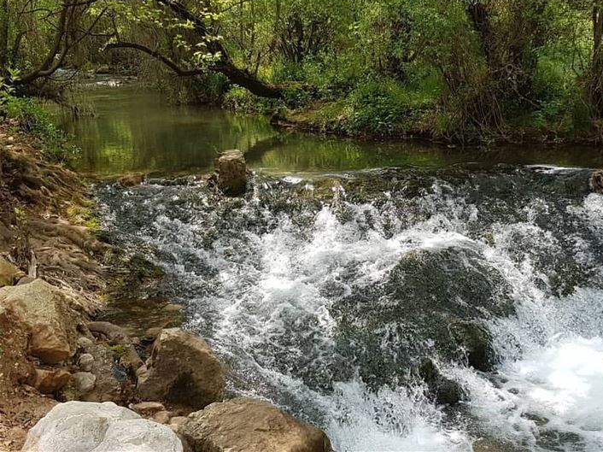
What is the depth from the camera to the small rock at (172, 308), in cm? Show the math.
Edge pixels: (163, 307), (182, 308)
Physical span across the line of sight ≈ 19.9 cm
Apparent span = sqrt((182 - 163)^2 + (308 - 307)^2) = 19 px
Focal length ≈ 560 px
Depth = focal length * physical span / apparent span = 560 * 19.9 / 19 = 586.5 cm
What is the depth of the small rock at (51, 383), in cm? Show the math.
Edge pixels: (32, 380), (69, 380)
Physical span across the line of sight ≈ 24.4 cm
Apparent span = 69 - 32 = 37 px
Depth = focal length * physical span / apparent span = 560 * 24.4 / 37 = 369.3 cm
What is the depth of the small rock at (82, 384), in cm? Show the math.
Edge pixels: (72, 378), (96, 378)
Physical span across the line of sight ≈ 16.8 cm
Apparent span = 96 - 72 = 24 px
Depth = focal length * physical span / apparent span = 560 * 16.8 / 24 = 392.0 cm
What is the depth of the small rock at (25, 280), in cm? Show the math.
Edge pixels: (14, 285), (34, 279)
Physical span across the line of sight ≈ 17.1 cm
Apparent span = sqrt((34 - 14)^2 + (285 - 279)^2) = 21 px
Depth = focal length * physical span / apparent span = 560 * 17.1 / 21 = 456.0 cm
